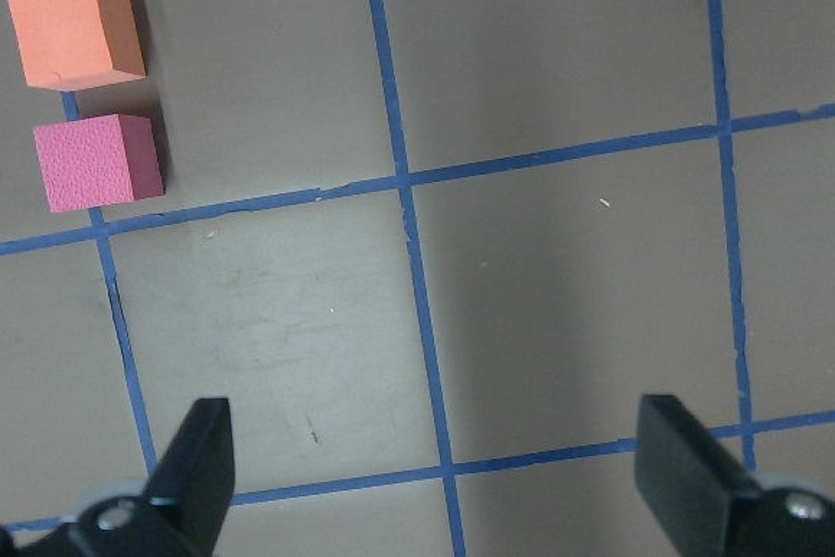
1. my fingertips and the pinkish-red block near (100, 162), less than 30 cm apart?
nope
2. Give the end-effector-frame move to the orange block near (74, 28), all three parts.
Estimate: 22.5 cm to the left, 11.9 cm up and 31.2 cm forward.
